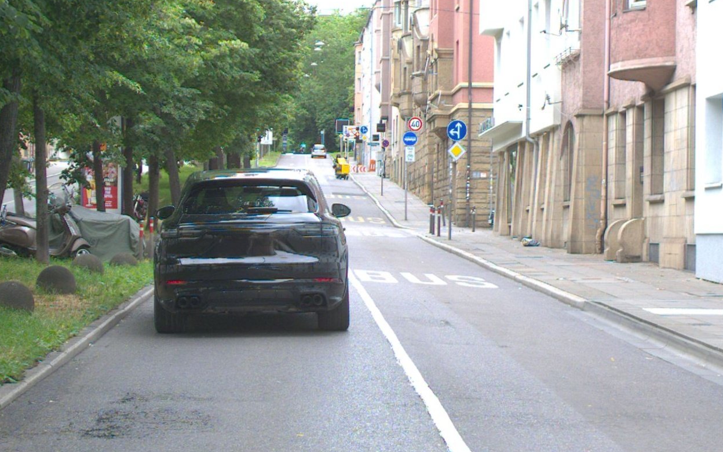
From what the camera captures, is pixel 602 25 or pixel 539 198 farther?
pixel 539 198

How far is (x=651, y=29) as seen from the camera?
37.4 meters

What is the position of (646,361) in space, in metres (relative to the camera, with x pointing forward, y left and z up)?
(19.20, -2.74, -1.30)

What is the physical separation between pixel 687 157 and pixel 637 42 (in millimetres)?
2495

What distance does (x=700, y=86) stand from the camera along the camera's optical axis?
35.5 meters

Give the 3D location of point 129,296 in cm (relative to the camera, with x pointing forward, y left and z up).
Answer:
(2422, 284, -86)

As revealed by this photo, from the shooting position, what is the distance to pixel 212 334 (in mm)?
20376

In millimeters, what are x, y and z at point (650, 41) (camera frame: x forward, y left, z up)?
(37422, -5430, 3447)

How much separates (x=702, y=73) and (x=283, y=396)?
2293cm

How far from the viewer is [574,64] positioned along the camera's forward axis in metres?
47.9

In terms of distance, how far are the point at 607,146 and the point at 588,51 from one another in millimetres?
2249

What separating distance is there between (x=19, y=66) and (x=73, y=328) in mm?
4171

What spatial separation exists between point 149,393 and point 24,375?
93 centimetres

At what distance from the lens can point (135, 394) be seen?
14.5 m

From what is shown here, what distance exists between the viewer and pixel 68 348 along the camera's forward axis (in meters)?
17.1

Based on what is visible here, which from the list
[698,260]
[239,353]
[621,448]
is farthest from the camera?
[698,260]

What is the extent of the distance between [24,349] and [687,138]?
22458 millimetres

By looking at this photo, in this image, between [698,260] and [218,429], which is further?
[698,260]

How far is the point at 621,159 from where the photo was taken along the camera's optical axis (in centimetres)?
4452

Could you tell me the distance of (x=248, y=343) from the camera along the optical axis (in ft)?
63.3

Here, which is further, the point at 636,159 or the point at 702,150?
the point at 636,159

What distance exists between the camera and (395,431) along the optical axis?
12399mm

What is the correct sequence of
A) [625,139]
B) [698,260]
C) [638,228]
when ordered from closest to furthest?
[698,260], [638,228], [625,139]
